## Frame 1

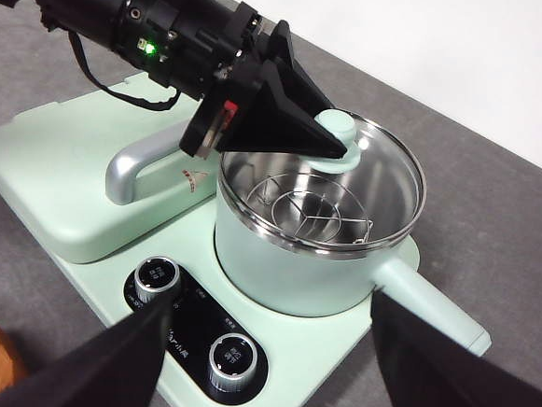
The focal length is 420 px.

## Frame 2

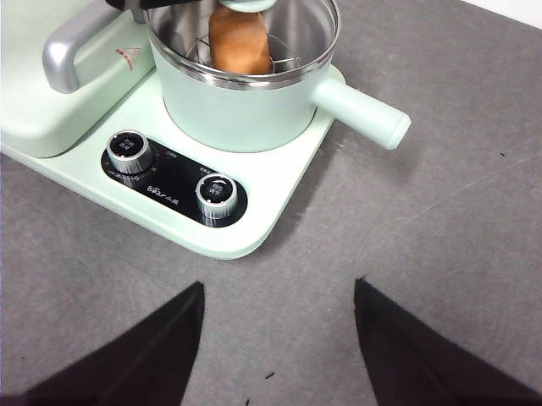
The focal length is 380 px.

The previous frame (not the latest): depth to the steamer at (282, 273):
11.6 inches
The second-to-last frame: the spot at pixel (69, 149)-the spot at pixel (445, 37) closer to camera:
the spot at pixel (69, 149)
